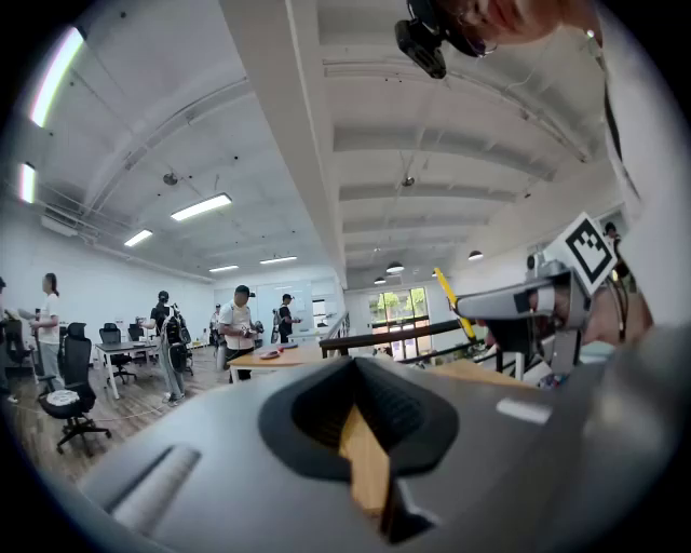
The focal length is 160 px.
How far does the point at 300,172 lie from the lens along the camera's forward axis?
3.291 ft

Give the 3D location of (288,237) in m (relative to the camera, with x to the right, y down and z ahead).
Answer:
(-2.024, -1.339, 5.237)

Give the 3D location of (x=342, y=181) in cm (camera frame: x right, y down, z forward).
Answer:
(-13.4, -207.6, 328.0)

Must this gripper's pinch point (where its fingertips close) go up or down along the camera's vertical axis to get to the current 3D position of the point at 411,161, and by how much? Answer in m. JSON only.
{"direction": "up", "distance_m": 1.736}

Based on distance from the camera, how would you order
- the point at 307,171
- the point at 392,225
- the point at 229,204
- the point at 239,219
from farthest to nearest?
the point at 392,225 > the point at 239,219 > the point at 229,204 > the point at 307,171

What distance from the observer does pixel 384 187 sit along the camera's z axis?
361.4 centimetres

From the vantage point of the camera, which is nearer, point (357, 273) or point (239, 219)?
point (239, 219)

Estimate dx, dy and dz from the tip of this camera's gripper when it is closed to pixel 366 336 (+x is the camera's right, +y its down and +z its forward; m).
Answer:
(0.125, 0.399, 1.079)

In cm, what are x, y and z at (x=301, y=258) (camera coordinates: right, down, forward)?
(-175.2, -67.3, 591.8)

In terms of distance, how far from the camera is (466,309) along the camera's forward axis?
0.160 metres

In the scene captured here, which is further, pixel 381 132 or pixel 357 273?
pixel 357 273

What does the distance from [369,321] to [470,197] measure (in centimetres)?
526.1

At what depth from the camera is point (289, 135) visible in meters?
0.713

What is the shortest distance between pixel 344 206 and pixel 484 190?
4.185 metres

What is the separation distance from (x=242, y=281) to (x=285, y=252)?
2016mm

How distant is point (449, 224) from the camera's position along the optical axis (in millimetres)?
5030

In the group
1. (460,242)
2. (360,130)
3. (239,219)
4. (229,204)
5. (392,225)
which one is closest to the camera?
(360,130)

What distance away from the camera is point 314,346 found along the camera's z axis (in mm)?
2106

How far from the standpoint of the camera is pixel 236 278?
5.577 m

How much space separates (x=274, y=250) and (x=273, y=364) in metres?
5.260

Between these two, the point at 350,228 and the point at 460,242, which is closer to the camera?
the point at 350,228

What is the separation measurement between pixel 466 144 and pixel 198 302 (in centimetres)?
860.2

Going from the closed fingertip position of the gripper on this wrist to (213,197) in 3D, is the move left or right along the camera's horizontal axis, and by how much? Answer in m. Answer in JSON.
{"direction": "left", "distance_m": 1.892}

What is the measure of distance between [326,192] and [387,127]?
190.8 centimetres

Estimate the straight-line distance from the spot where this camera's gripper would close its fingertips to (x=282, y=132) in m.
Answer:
1.081

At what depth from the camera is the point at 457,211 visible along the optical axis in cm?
479.2

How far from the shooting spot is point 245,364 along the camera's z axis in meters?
1.407
